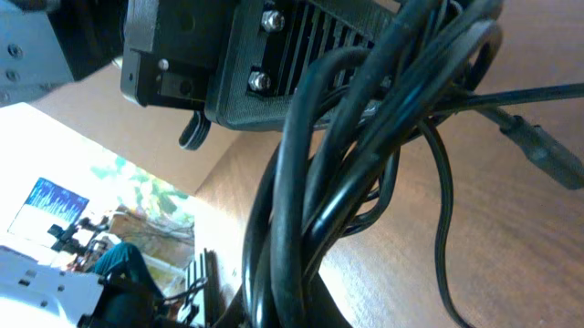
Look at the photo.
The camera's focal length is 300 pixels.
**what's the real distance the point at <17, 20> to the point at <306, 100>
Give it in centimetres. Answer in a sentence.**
In the real scene, the point at <17, 20> and the point at <306, 100> are separated by 16.5 cm, point to point.

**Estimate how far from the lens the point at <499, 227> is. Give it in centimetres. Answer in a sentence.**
The distance between the lens and the point at <499, 227> is 21.7 cm.

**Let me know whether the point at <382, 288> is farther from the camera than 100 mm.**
yes

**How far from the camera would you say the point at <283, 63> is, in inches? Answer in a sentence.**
The z-distance from the camera to the point at <283, 63> is 4.3 in.

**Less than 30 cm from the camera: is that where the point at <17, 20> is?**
yes

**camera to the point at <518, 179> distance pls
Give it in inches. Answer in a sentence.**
The z-distance from the camera to the point at <518, 179> is 8.9 in.

